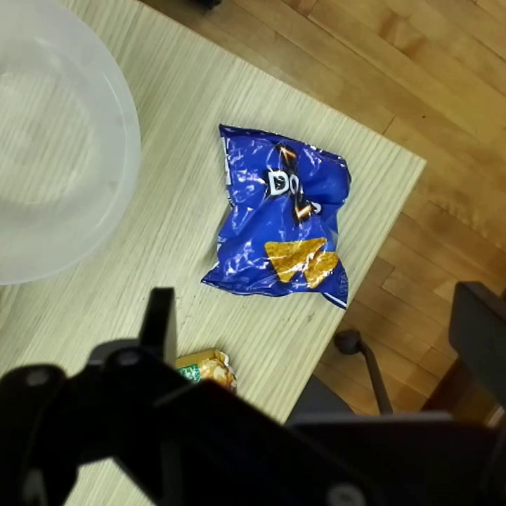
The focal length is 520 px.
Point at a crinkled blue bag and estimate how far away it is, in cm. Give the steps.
Pixel: (286, 176)
Endpoints: (273, 296), (292, 139)
Span in the image = sqrt((292 - 273)^2 + (296 - 139)^2) = 158 px
Actual span: about 13.6 cm
Depth = focal length * actual span / span in the image = 520 * 13.6 / 158 = 44.8 cm
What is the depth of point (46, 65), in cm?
41.6
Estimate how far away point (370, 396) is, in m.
1.523
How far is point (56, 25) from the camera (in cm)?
39.2
